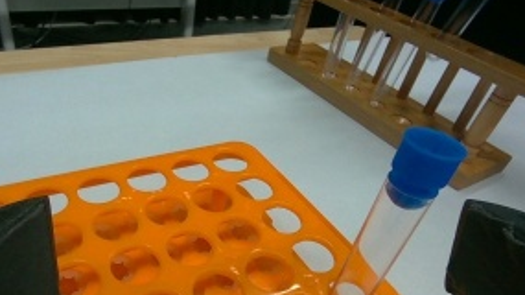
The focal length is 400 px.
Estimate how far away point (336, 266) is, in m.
0.160
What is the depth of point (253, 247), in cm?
16.2
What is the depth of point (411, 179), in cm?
10.9
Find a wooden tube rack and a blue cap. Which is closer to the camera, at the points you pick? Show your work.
Wooden tube rack: at (511, 82), depth ≈ 25.5 cm
Blue cap: at (430, 157), depth ≈ 10.3 cm
Comparison: 10.3 < 25.5
Closer to the camera: blue cap
